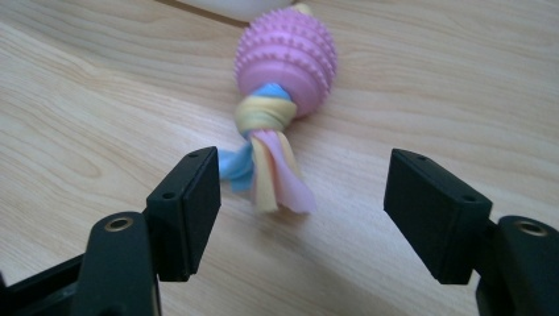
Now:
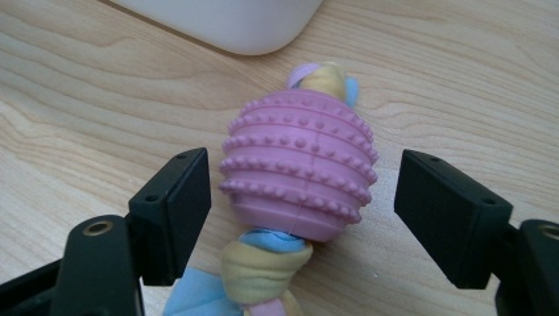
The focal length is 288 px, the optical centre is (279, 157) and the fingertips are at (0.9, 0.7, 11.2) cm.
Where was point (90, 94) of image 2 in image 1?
[137, 50]
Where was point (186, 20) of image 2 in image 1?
out of view
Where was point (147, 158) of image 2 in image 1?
[179, 86]
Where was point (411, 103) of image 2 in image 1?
[371, 51]
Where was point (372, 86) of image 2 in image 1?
[341, 41]
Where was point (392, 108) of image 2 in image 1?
[356, 54]
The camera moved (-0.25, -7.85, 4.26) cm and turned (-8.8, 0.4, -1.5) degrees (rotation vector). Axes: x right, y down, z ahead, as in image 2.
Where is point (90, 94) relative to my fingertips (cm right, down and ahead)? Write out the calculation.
Match in image 1: (137, 50)
Lens distortion: small
Without the rotation = (137, 50) rotated by (8.8, -0.4, 1.5) degrees = (127, -8)
Parallax in y = -8 - 94 = -102 px
Pixels from centre = -8 - 157 = -165 px
Depth = (focal length * move down - pixels from centre * move ahead) / parallax = (288 * (-7.85) - (-165) * 4.26) / (-102) = (-2260.8 - (-702.9)) / (-102) = -1557.9 / (-102) = 15.3 cm
Right of the camera = (x - centre x) * depth / focal length = (90 - 279) * 15.3 / 288 = -10.0 cm
Down from the camera = (y - centre y) * depth / focal length = (94 - 157) * 15.3 / 288 = -3.3 cm
From the fingertips = (right, down, depth) - fingertips = (-10.0, -3.3, 15.3) - (0.9, 0.7, 11.2) = (-10.9, -4.0, 4.1) cm
Between the fingers? no
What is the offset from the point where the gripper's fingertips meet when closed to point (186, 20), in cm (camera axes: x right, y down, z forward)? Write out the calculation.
Match in image 1: out of view, so can't triangulate
Depth by eye ~ 14.1 cm
Right of the camera = (x - centre x) * depth / focal length = (186 - 279) * 14.1 / 288 = -4.6 cm
Down from the camera = (y - centre y) * depth / focal length = (20 - 157) * 14.1 / 288 = -6.7 cm
From the fingertips = (right, down, depth) - fingertips = (-4.6, -6.7, 14.1) - (0.9, 0.7, 11.2) = (-5.5, -7.4, 2.9) cm
Between the fingers? no
